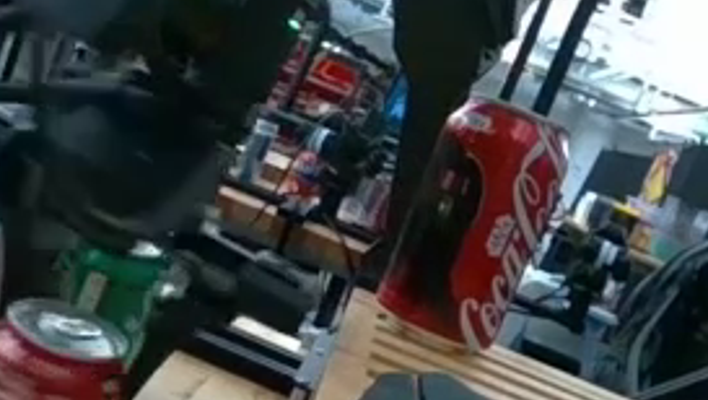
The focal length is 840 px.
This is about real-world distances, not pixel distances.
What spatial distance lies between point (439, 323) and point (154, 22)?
0.230 m

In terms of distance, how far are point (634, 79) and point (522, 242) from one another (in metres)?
5.055

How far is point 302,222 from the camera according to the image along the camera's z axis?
1.917 meters

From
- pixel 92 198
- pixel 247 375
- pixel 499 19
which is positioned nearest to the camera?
pixel 92 198

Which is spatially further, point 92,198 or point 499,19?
point 499,19

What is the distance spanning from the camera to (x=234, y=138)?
0.383 meters

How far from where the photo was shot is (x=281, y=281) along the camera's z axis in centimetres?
40.0

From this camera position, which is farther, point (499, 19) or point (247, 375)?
point (247, 375)

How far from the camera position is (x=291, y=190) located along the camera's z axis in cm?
220.5

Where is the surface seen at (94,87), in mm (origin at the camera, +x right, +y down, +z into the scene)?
(-112, -48, 365)

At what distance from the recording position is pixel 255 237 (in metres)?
1.889

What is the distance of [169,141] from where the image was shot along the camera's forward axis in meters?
0.362

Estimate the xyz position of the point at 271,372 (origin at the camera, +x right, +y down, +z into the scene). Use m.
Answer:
(-0.078, 0.163, 0.781)

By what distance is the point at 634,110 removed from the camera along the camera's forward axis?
516.4 cm

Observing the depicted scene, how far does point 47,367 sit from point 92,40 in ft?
0.504

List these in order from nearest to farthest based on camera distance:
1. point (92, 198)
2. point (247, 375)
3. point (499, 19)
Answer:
point (92, 198) → point (499, 19) → point (247, 375)

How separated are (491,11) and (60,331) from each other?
1.155 feet

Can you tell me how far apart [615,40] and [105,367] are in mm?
5147

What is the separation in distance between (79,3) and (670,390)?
64.5 centimetres

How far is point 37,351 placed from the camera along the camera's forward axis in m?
0.371

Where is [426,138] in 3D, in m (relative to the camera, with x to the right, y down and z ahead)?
(0.055, -0.046, 0.649)

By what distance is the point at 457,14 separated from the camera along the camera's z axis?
1.930 feet
